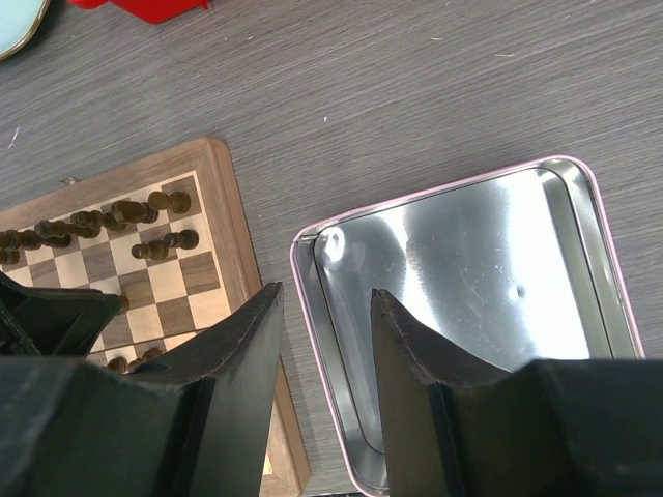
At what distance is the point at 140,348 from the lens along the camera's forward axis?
331mm

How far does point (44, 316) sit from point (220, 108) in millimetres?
196

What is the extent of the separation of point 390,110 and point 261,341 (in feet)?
0.771

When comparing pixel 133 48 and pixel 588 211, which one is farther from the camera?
pixel 133 48

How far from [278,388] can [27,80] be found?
36.6cm

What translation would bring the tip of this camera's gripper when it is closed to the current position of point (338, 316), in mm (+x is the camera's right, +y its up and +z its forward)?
(7, -34, 162)

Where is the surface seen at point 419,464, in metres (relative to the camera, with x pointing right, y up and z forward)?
(0.015, -0.039, 0.073)

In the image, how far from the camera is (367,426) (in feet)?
1.018

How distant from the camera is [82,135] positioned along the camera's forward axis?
364mm

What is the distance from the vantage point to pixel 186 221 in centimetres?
31.4

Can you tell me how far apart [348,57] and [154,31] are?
17.2cm

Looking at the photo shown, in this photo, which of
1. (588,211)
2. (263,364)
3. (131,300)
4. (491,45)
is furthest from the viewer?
(131,300)

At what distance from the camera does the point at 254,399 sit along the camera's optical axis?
9.7 centimetres

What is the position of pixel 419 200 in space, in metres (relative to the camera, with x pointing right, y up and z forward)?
(0.061, 0.034, 0.290)

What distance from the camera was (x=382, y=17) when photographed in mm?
292

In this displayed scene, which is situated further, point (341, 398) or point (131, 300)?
point (131, 300)

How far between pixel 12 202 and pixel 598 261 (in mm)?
498

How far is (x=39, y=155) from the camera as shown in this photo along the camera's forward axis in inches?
14.87

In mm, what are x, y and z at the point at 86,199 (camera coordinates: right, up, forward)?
(-207, 41, 338)

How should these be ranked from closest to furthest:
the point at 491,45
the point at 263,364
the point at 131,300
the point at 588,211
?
1. the point at 263,364
2. the point at 588,211
3. the point at 491,45
4. the point at 131,300

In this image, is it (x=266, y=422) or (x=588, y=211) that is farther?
(x=588, y=211)

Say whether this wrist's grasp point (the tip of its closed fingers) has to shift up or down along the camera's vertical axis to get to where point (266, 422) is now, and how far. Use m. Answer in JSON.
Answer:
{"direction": "down", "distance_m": 0.033}

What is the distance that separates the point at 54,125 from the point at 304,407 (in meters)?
0.340

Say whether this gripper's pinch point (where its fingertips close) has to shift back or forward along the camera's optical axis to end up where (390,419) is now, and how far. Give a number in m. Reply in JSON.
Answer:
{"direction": "back", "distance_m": 0.045}

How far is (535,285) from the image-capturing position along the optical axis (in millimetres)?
275

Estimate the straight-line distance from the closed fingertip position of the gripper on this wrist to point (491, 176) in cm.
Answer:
15.8

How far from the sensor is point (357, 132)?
0.990 feet
